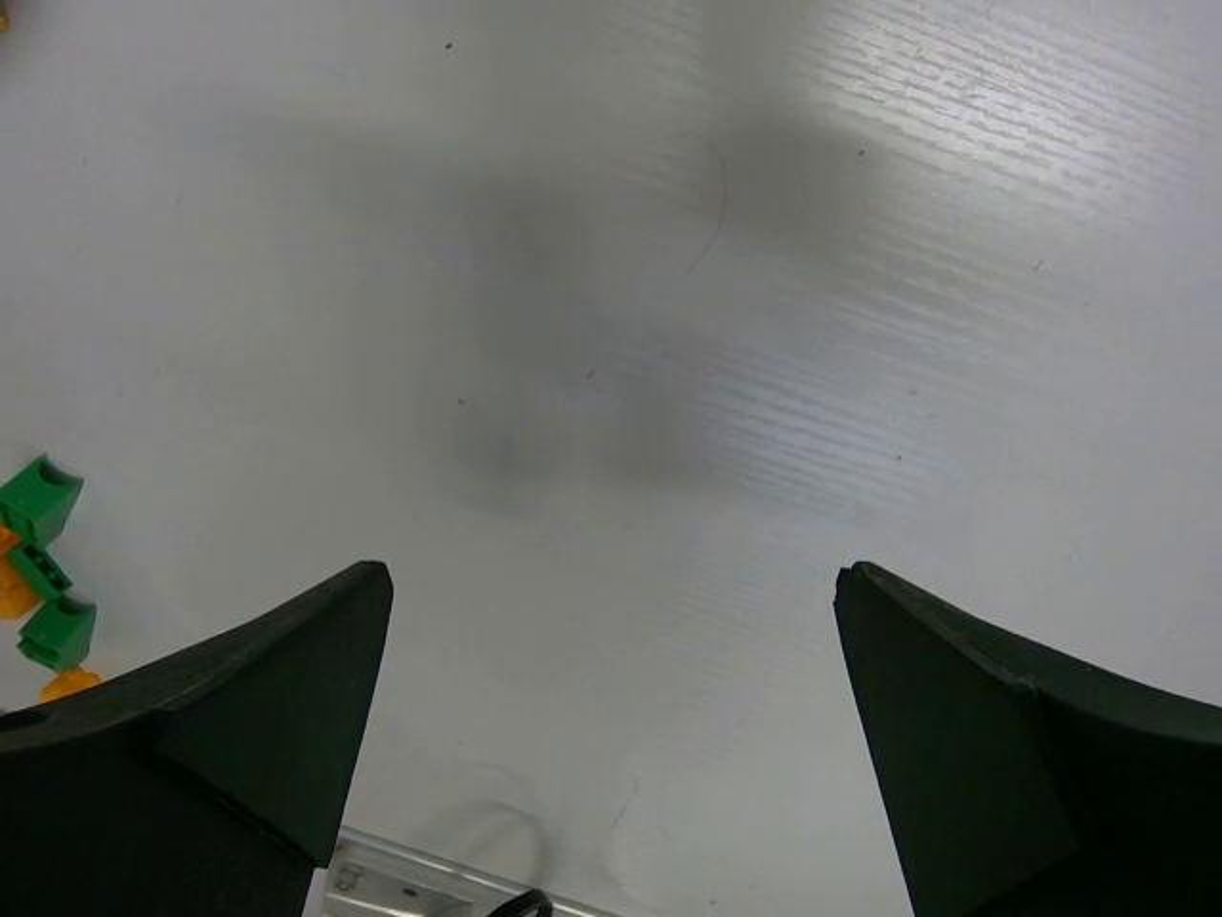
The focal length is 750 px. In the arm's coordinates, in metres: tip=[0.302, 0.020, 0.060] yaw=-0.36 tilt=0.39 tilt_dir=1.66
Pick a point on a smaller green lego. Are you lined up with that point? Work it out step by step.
Smaller green lego: at (41, 572)
Where the gripper would land: (660, 411)
Gap right in the picture ≈ -0.237 m
Gap up in the picture ≈ -0.082 m
Picture right, in the arm's axes = (cos(yaw), sin(yaw)) = (cos(-0.36), sin(-0.36)) = (0.936, -0.352)
Picture up, in the arm's axes = (-sin(yaw), cos(yaw)) = (0.352, 0.936)
Move = gap right × picture right + gap up × picture up = -0.237 × (0.936, -0.352) + (-0.082) × (0.352, 0.936) = (-0.251, 0.007) m
New position = tip + move = (0.302, 0.020) + (-0.251, 0.007) = (0.051, 0.027) m
Distance to move = √((-0.251)² + 0.007²) = 0.251 m
Lined up (within 0.02 m)? 0.251 ≥ 0.02, so no
